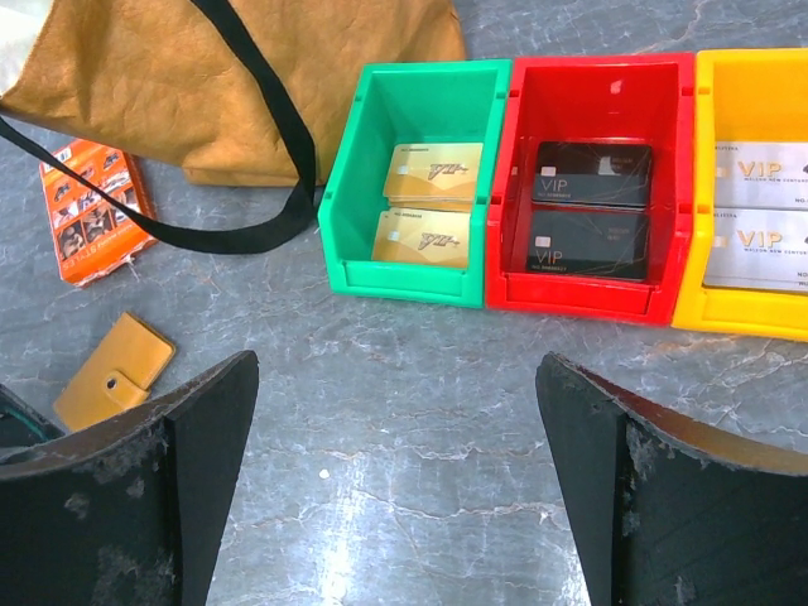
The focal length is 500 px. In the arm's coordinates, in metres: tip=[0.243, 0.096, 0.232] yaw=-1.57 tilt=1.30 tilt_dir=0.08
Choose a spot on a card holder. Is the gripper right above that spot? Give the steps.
Card holder: at (114, 381)
Where the gripper would land: (477, 450)
Error right in the image ≈ -0.306 m
Error up in the image ≈ 0.065 m
Image right, in the arm's axes = (cos(yaw), sin(yaw)) = (cos(-1.57), sin(-1.57)) = (0.001, -1.000)
Image up, in the arm's axes = (-sin(yaw), cos(yaw)) = (1.000, 0.001)
Move = error right · image right + error up · image up = -0.306 · (0.001, -1.000) + 0.065 · (1.000, 0.001) = (0.065, 0.306) m
New position = tip + move = (0.243, 0.096) + (0.065, 0.306) = (0.308, 0.402) m
Length of the move = √(0.065² + 0.306²) = 0.313 m
Lined up (within 0.02 m)? 0.313 ≥ 0.02, so no
